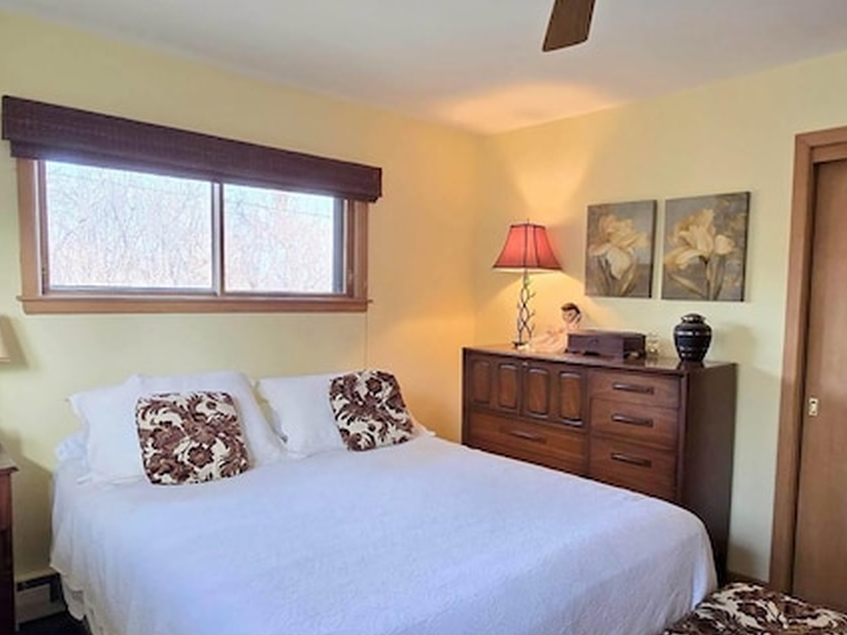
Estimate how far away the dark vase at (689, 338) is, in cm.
282.8
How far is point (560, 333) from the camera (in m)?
3.627
